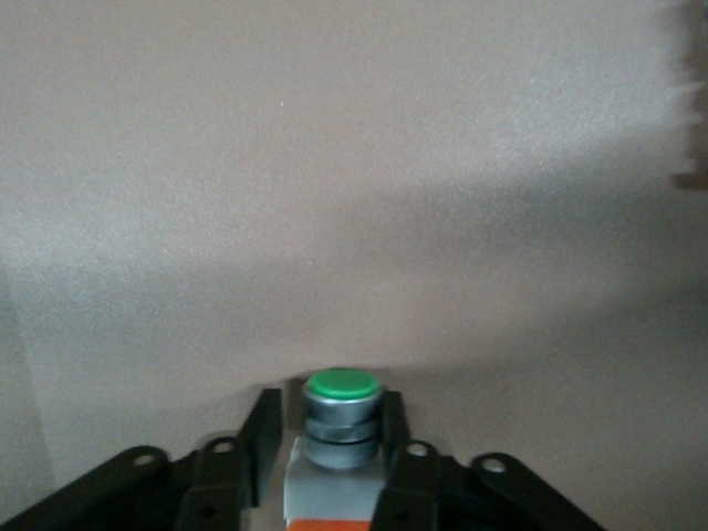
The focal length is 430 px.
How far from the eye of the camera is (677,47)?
150mm

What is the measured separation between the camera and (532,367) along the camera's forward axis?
16.1 centimetres

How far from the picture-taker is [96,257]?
0.514ft

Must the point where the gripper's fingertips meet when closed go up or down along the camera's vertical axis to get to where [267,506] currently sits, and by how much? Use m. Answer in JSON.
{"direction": "down", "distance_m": 0.030}

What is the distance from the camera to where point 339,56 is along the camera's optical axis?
0.492ft

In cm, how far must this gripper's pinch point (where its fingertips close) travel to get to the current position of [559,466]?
9.0

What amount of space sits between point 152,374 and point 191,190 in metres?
0.07

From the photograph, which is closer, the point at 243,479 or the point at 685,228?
the point at 243,479

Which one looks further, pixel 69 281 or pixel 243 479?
pixel 69 281

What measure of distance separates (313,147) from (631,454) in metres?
0.17

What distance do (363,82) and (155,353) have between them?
125mm

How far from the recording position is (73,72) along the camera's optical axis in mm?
150

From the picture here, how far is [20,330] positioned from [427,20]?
0.19 metres

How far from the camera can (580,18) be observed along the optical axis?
149 mm

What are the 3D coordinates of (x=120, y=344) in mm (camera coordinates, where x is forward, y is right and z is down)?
(160, -89, 28)

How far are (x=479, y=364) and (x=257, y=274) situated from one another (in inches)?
3.52

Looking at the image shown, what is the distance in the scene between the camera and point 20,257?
156 millimetres

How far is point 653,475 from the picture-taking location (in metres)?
0.17

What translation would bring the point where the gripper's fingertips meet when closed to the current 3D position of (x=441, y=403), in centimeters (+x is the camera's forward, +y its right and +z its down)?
(-0.2, 4.2, -1.2)

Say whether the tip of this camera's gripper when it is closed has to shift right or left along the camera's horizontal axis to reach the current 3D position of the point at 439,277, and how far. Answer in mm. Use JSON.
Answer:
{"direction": "right", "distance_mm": 41}

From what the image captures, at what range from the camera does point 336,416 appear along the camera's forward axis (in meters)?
0.14

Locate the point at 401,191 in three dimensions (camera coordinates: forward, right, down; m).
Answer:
(0.155, 0.016, -0.028)

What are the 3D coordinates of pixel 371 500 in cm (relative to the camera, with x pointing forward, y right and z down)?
(13.4, 0.4, 7.3)
